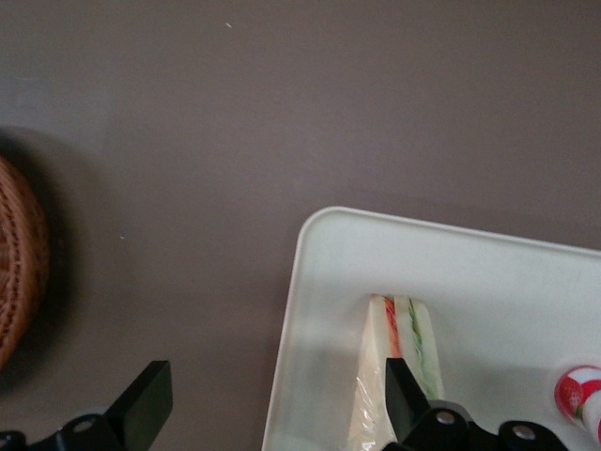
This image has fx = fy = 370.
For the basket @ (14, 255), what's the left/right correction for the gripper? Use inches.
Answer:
Left by 8.8 in
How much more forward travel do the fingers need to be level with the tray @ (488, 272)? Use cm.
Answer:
Approx. 13.9 cm
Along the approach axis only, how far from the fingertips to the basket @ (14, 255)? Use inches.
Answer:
Approx. 5.5 in
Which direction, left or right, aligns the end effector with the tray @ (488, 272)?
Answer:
Right
